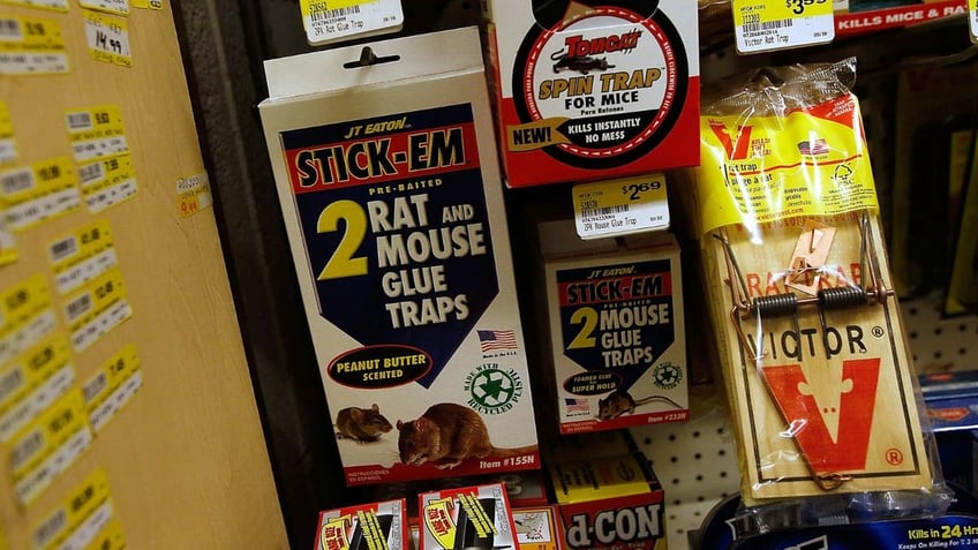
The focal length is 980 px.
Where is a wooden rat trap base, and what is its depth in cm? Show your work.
Pixel: (815, 359)
Endpoints: (779, 223), (850, 490)
Size in pixels = √((850 − 779)² + (490 − 223)²) = 276 px
Actual size ≈ 12.4 cm
Distance from the camera = focal length × actual size / size in pixels = 980 × 12.4 / 276 = 44.0 cm
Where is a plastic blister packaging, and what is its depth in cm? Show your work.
Pixel: (807, 306)
Endpoints: (762, 70), (849, 520)
Size in pixels = √((849 − 762)² + (520 − 70)²) = 458 px
Actual size ≈ 20.7 cm
Distance from the camera = focal length × actual size / size in pixels = 980 × 20.7 / 458 = 44.3 cm
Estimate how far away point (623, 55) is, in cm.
39.8
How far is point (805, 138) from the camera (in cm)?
45.4
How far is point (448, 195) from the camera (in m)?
0.449
